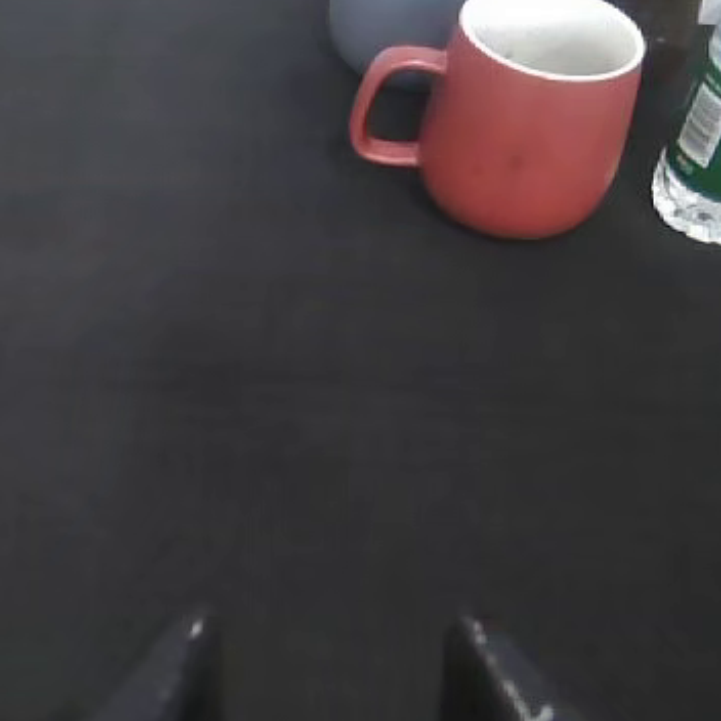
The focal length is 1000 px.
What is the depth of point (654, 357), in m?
0.413
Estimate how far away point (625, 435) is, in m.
0.383
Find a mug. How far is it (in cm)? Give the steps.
Position in the image: (517, 154)
Edge pixels: (375, 59), (623, 142)
Span in pixels = √((623 - 375)² + (142 - 59)²) = 262 px
Physical span ≈ 11.2 cm
Depth = focal length · physical span / span in pixels = 1000 · 11.2 / 262 = 42.7 cm
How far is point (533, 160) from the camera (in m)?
0.413
